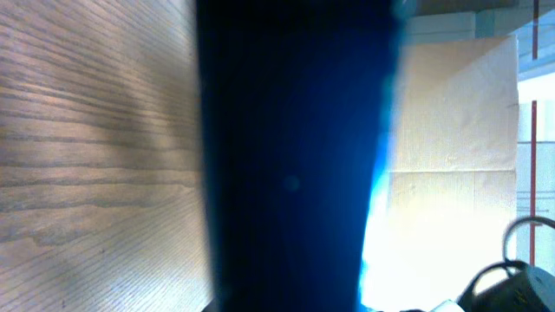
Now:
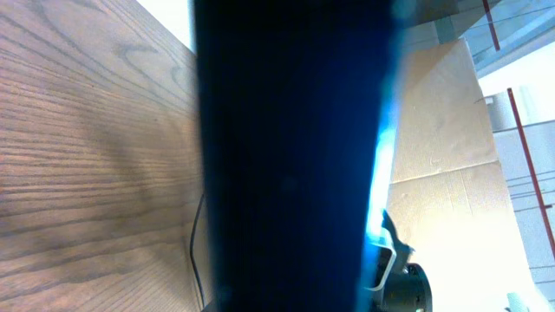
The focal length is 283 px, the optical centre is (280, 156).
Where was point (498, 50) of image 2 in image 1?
[534, 59]
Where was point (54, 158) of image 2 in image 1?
[90, 67]
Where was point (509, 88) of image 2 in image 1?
[534, 101]
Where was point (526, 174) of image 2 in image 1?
[529, 190]
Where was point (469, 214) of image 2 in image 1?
[472, 217]
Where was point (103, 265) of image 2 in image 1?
[125, 194]
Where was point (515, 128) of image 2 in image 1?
[529, 143]
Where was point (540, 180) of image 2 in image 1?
[539, 198]
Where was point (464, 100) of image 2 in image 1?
[497, 101]
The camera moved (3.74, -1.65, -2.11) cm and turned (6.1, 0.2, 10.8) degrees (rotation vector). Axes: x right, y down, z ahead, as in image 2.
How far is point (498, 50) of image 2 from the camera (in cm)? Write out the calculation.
Same point in image 1: (534, 59)
Lens distortion: small
Corrected for the turn = (534, 59) rotated by (-6.1, -0.2, -10.8) degrees = (504, 48)
Parallax in x = 504 - 498 = 6 px, too small to triangulate
Estimated depth ~ 265.0 cm
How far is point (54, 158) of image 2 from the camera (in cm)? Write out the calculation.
Same point in image 1: (90, 67)
Lens distortion: small
Corrected for the turn = (90, 67) rotated by (-6.1, -0.2, -10.8) degrees = (82, 135)
Parallax in x = 82 - 54 = 28 px
Pixels from centre = 82 - 280 = -198 px
Depth = (focal length * move right - pixels from centre * move ahead) / parallax = (283 * 3.74 - (-198) * (-2.11)) / 28 = (1058.42 - 417.78) / 28 = 640.64 / 28 = 22.9 cm
